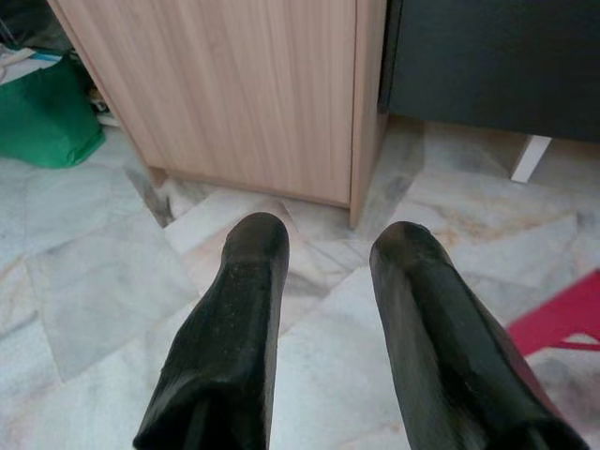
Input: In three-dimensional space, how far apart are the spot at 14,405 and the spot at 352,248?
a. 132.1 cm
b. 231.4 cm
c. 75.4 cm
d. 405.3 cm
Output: c
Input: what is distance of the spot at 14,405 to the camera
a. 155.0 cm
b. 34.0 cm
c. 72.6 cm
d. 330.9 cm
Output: c
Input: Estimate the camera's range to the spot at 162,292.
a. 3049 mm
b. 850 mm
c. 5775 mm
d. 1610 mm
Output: b
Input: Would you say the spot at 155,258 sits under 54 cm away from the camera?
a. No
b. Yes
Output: a
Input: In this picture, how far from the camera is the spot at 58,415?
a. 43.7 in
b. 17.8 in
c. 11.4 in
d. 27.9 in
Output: d
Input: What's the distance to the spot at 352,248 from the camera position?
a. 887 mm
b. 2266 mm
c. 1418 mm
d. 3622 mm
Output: a
